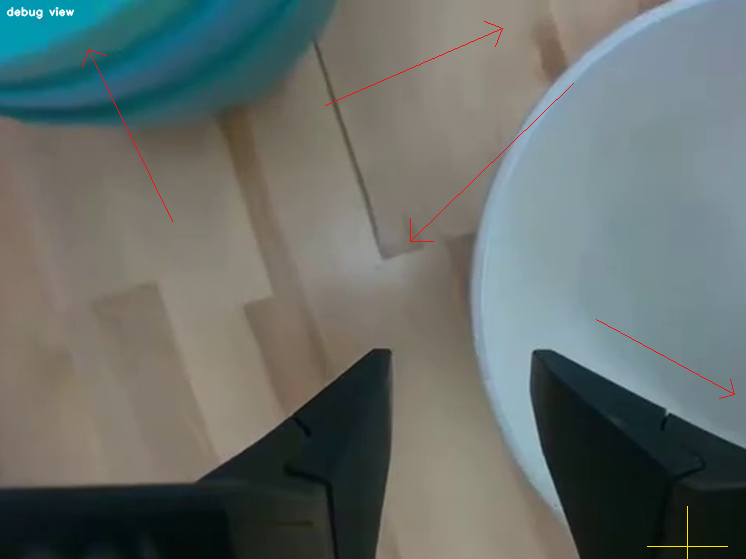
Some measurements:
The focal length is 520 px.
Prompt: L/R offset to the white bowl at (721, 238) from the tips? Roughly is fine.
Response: 9 cm to the right

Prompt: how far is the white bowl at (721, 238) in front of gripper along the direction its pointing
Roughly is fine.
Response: 8 cm

